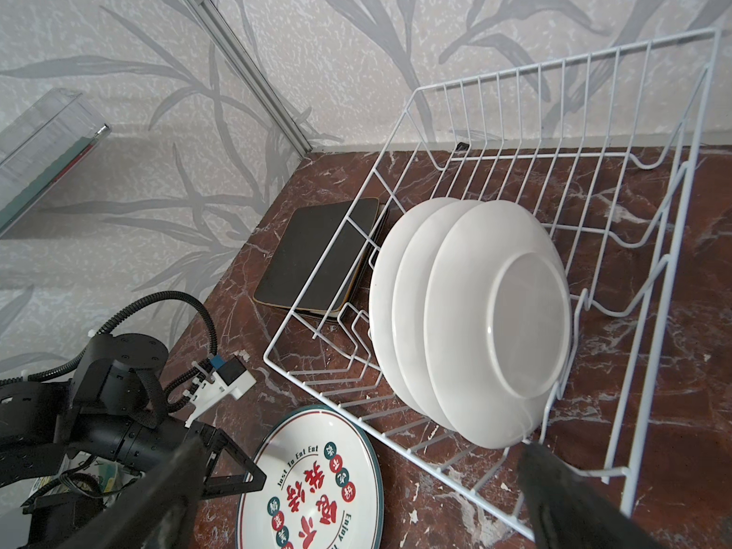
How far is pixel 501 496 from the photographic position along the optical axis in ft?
0.99

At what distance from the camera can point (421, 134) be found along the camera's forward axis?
63.8cm

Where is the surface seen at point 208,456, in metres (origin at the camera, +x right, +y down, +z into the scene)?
(-0.160, 0.173, 0.317)

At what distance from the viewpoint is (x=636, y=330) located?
31.2 cm

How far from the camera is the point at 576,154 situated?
43.4cm

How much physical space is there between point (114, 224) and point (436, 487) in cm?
70.4

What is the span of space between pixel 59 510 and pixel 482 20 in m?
0.79

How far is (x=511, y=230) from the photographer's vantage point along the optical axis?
0.26 m

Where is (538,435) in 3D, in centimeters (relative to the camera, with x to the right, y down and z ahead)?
(16.6, 14.6, 31.1)

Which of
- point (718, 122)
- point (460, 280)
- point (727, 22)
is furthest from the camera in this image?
point (718, 122)

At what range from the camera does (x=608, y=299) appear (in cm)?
34.3

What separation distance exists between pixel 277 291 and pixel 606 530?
518mm

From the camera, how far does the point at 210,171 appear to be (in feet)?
2.38

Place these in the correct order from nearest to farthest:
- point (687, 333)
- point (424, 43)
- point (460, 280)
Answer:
point (460, 280), point (687, 333), point (424, 43)

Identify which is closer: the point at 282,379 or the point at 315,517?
the point at 315,517

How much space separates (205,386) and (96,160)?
1.573ft

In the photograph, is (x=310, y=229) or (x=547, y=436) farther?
(x=310, y=229)

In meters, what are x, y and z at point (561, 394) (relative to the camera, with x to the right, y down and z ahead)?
(0.189, 0.109, 0.313)

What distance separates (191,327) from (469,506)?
2.034 ft

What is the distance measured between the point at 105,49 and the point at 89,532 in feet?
2.51

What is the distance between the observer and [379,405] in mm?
402

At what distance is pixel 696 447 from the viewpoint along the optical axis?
0.26 meters

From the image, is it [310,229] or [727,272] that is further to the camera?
[310,229]
